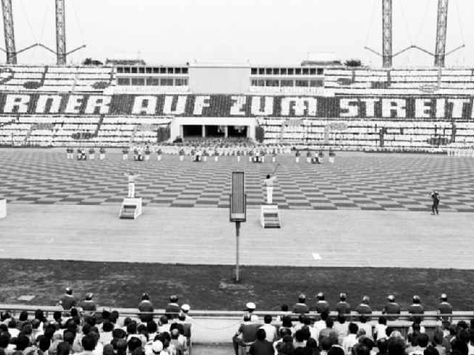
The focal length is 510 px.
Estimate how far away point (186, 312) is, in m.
9.93
